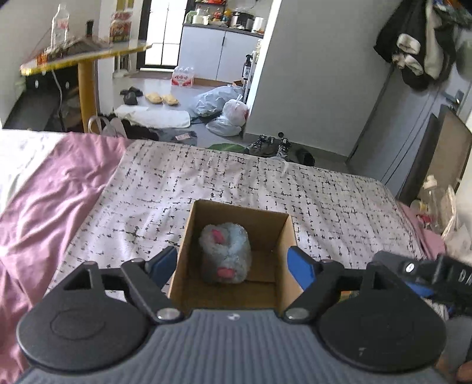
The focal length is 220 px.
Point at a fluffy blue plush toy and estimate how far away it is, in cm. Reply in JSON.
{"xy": [227, 259], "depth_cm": 29.4}
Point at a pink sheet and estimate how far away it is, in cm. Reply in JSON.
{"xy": [50, 208], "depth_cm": 36.4}
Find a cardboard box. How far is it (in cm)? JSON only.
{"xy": [269, 286], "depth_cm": 34.3}
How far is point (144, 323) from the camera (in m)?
0.051
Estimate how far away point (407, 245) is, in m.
0.473
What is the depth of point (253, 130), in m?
1.585
